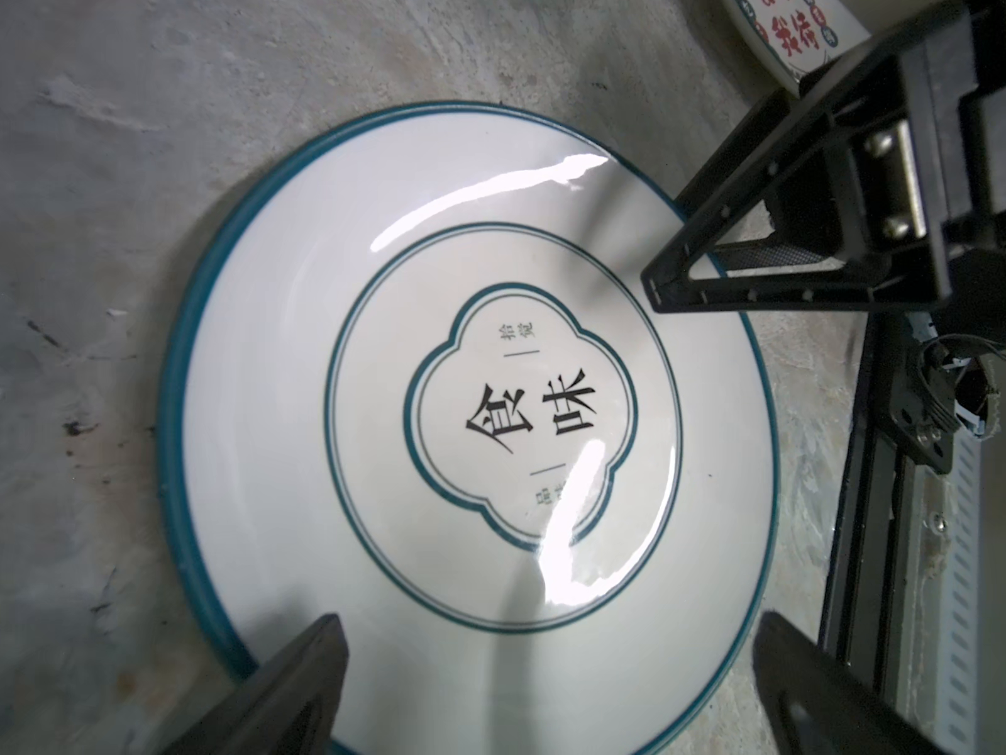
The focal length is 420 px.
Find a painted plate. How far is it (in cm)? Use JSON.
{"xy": [472, 457], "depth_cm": 13.8}
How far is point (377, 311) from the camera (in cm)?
13.2
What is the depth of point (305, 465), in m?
0.115
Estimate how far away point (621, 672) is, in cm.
14.4
